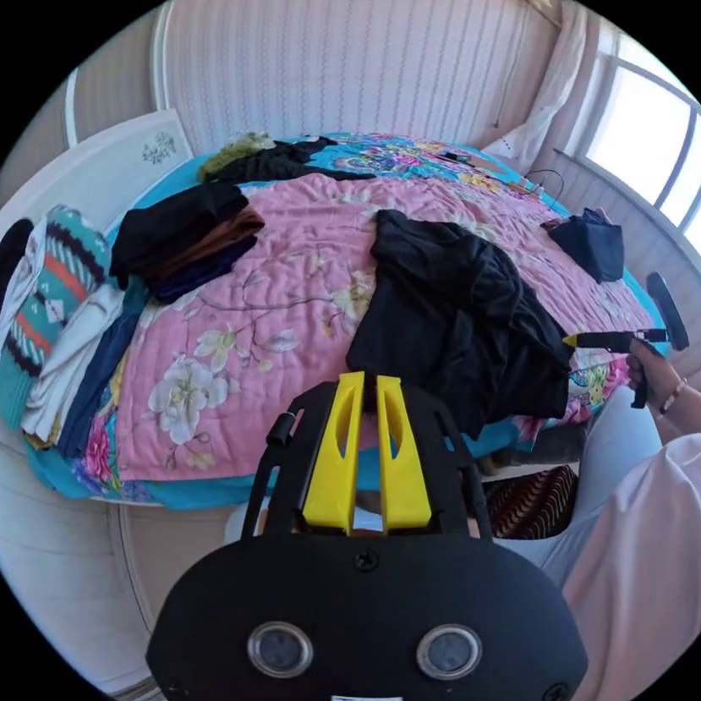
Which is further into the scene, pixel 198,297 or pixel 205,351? pixel 198,297
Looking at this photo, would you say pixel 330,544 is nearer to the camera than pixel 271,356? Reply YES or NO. YES
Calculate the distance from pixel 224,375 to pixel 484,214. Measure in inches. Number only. 28.4
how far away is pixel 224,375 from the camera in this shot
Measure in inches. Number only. 10.9
